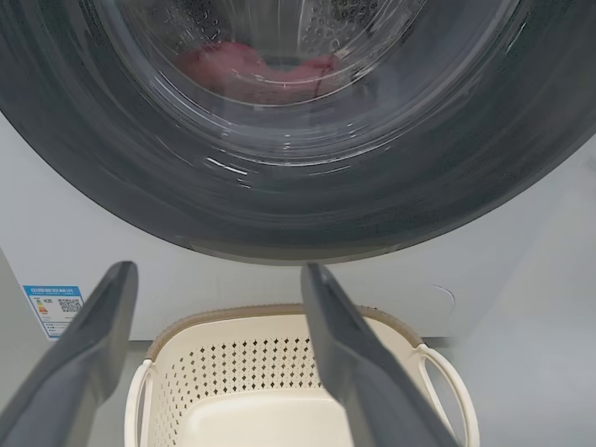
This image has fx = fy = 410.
Can you tell me which is farther away, the red clothes seen at x=260, y=76 or the washing machine door seen at x=41, y=123? -> The red clothes.
How far away does pixel x=252, y=216 sit from the point where this was shot? -> Around 14.1 inches.
Camera-to-pixel x=324, y=31 range? -> Around 14.9 inches.
Let me know the depth of pixel x=109, y=17. -> Around 11.3 inches.
Tell me which of pixel x=172, y=270 and pixel x=492, y=54 is more distant from the lens. -> Pixel x=172, y=270.
